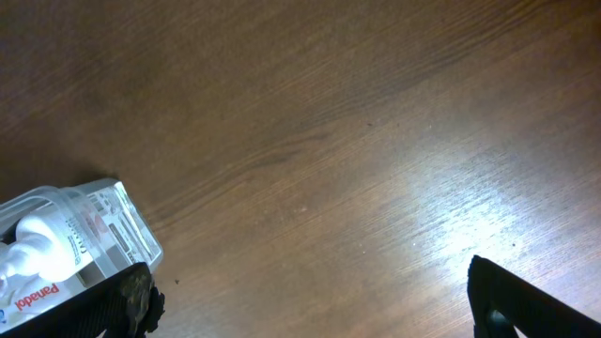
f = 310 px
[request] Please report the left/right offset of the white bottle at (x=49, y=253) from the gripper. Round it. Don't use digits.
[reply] Left by eight inches.
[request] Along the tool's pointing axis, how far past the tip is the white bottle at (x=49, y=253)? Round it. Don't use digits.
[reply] Five inches.
